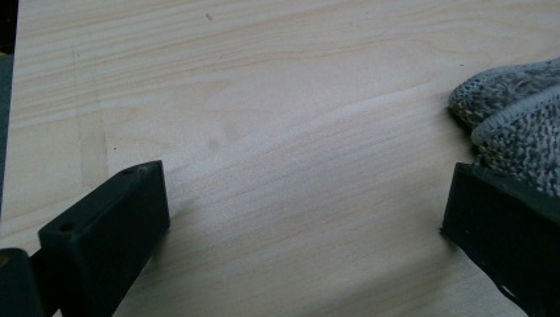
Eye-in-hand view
Determine the distance from the grey towel near (515, 126) to the surface at (254, 128).
3.6 inches
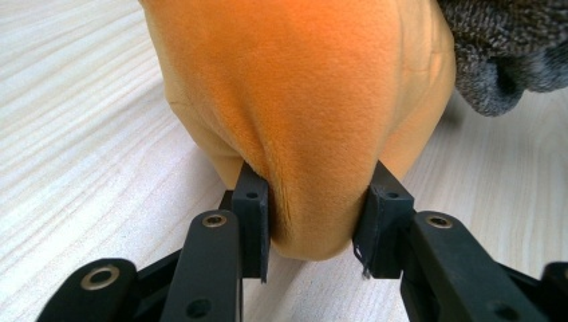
Determine the distance from the orange cloth near (302, 101) to the surface at (378, 134).
0.9 inches
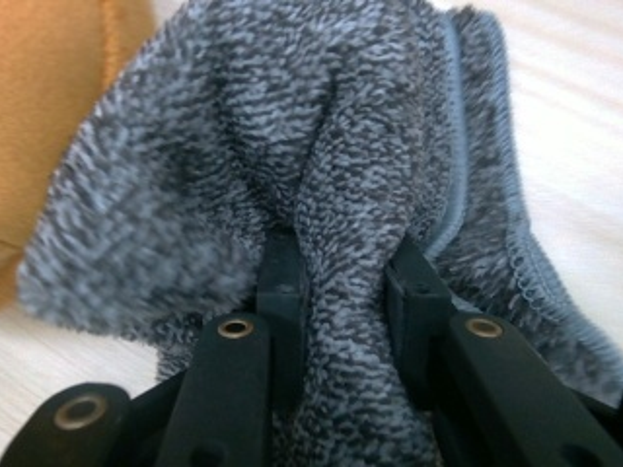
Determine the distance from the surface at (439, 137) to the surface at (0, 300).
4.9 inches
